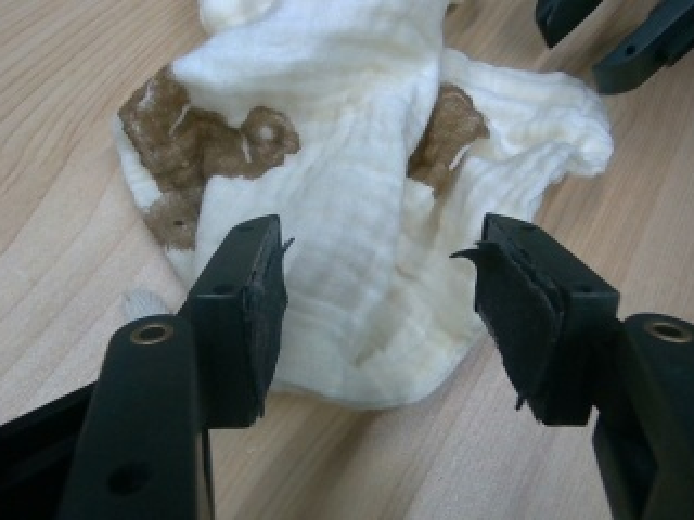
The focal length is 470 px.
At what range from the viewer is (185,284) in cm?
13.1

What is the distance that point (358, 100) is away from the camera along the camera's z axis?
0.483 ft

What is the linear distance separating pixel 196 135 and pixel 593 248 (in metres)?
0.136

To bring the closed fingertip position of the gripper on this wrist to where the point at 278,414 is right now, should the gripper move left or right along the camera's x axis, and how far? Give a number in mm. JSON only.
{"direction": "left", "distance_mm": 29}

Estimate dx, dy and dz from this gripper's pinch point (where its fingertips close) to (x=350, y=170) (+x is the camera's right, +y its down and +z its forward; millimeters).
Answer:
(-10, -31, 13)

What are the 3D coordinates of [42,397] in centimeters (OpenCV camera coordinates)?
(-7.9, 3.6, 12.1)

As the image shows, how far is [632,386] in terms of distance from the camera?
64mm

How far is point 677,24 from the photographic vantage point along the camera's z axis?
0.156 m

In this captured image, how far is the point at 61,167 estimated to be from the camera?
150 mm

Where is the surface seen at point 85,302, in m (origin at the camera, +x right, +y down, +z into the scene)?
(-0.074, 0.012, 0.132)

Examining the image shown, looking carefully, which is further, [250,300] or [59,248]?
[59,248]

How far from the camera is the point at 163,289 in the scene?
0.135 m

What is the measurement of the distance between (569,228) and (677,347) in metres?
0.108

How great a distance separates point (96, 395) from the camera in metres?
0.060

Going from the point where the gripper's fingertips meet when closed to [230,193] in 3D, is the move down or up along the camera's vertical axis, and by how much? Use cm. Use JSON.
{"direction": "up", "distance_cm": 2.5}

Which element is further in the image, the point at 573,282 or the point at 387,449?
the point at 387,449

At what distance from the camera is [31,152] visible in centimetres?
15.0

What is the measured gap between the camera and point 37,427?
0.206 feet

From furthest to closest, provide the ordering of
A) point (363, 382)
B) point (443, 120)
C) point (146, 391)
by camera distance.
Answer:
point (443, 120) → point (363, 382) → point (146, 391)

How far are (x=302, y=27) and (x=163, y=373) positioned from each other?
11.9cm

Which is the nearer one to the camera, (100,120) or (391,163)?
(391,163)

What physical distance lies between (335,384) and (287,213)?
0.045 meters

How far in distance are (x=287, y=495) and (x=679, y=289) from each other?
0.146 metres

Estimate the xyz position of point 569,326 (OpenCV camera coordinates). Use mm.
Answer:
(34, 10, 73)

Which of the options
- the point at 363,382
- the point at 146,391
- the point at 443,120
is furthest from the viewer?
the point at 443,120

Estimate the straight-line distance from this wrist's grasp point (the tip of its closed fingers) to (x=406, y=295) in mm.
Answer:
12
